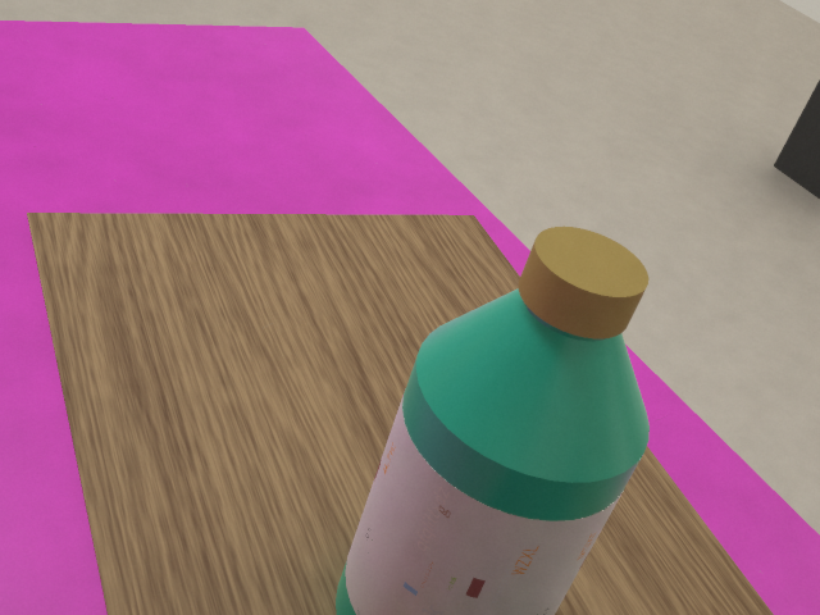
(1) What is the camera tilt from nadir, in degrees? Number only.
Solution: 55
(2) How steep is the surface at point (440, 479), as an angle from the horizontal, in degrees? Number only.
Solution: 89
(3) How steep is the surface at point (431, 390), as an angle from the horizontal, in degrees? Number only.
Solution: 55
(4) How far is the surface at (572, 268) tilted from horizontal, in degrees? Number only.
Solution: 0
